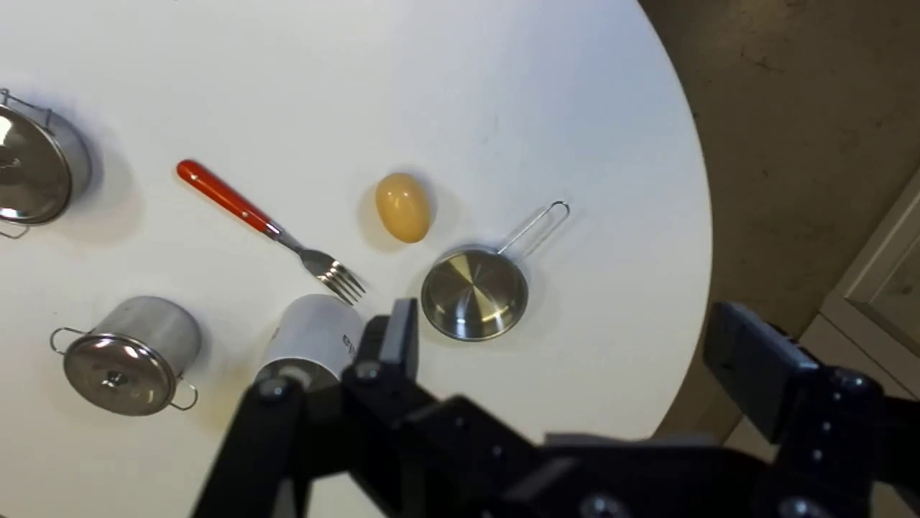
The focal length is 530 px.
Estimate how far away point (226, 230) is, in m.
0.480
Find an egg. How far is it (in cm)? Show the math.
Location: (404, 207)
Edges: (392, 173), (415, 242)
Size in the image = sqrt((415 - 392)^2 + (242 - 173)^2) = 73 px
True size: about 6.0 cm
Distance = focal length * true size / size in the image = 530 * 6.0 / 73 = 43.6 cm
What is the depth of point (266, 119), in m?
0.435
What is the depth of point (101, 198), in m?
0.463
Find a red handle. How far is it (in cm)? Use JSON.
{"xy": [196, 175], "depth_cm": 44.5}
